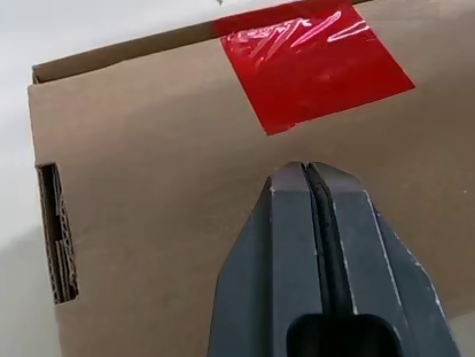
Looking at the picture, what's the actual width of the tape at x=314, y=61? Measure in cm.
4.7 cm
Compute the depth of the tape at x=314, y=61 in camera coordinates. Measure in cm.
13.8 cm
